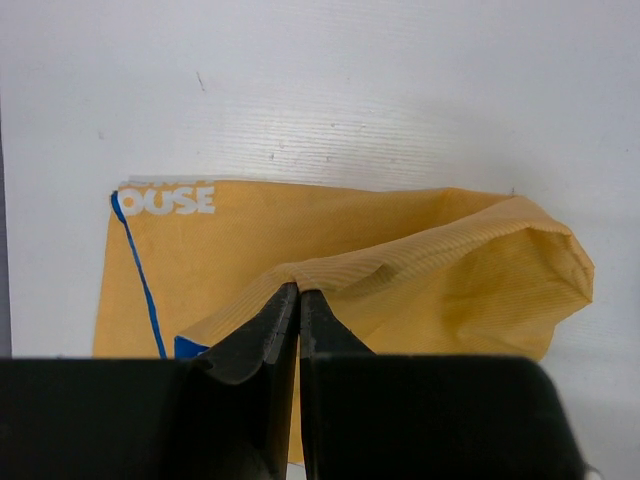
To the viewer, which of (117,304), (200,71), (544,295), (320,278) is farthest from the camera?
(117,304)

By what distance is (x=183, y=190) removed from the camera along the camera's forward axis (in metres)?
0.36

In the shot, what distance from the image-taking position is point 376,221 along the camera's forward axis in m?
0.34

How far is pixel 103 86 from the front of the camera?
1.140 ft

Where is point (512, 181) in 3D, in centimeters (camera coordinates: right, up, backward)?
(16.8, 5.6, -33.2)

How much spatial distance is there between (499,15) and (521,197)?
14.6 centimetres

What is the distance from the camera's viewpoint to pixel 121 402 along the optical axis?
0.104 feet

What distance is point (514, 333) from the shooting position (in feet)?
1.09

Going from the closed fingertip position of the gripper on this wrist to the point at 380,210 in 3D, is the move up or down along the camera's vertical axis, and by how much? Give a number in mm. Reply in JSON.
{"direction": "up", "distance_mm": 48}

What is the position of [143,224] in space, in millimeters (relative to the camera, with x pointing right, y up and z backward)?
(-162, 21, -364)

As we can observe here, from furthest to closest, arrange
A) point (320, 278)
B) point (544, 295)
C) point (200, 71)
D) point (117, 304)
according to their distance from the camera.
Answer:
point (117, 304) > point (200, 71) > point (544, 295) > point (320, 278)

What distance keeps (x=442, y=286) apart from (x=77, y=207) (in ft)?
1.14

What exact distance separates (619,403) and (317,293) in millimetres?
393

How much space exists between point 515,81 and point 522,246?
13.5 centimetres

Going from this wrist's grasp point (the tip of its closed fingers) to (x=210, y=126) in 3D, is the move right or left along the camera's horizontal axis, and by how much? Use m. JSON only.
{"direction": "left", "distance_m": 0.088}

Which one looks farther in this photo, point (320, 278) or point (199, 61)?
point (199, 61)

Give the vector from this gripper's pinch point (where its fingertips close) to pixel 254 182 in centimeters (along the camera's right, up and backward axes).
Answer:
(-5.0, 7.5, -20.1)

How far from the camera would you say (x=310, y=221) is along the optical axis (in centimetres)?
34.8

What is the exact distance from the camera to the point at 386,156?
33.8 centimetres

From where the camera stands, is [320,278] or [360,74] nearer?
[320,278]

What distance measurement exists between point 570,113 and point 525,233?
11.1 centimetres

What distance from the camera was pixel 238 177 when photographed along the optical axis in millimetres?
353

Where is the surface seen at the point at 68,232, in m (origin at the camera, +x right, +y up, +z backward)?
(-0.242, 0.014, -0.379)

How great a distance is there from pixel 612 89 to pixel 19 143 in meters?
0.52

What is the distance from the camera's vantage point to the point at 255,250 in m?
0.36

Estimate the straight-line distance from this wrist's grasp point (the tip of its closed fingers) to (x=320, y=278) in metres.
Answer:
0.02
